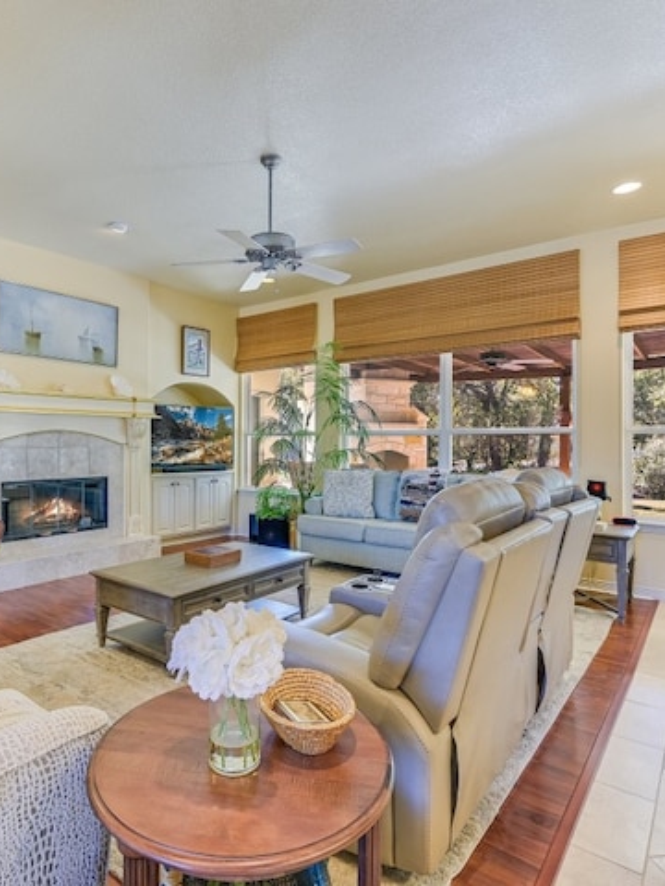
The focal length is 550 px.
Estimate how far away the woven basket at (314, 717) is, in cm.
128.9
